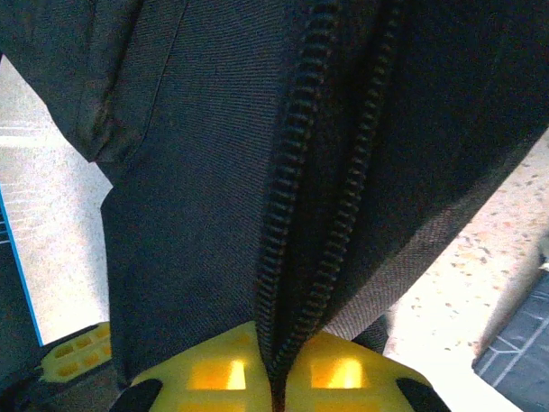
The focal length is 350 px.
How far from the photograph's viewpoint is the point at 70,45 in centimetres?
23.8

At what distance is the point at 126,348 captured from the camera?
18.5cm

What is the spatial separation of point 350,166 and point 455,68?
0.05 metres

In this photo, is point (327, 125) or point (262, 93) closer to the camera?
point (327, 125)

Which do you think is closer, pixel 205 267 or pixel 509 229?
pixel 509 229

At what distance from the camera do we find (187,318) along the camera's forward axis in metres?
0.17

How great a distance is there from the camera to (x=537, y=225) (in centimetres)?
12.5

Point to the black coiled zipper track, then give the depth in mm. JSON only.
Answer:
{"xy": [284, 188], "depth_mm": 73}

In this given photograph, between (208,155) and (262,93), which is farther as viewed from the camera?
(208,155)

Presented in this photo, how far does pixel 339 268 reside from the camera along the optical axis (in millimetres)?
87

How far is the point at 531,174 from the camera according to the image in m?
0.12

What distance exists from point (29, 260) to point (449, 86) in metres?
0.65

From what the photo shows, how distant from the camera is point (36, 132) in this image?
44.3 centimetres

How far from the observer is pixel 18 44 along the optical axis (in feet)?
0.82

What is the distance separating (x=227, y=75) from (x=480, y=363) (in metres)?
0.17

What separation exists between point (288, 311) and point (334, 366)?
0.02 m

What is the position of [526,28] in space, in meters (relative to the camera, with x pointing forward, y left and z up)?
(0.107, -0.076, 0.054)

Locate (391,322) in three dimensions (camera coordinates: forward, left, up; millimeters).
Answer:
(167, -56, -56)
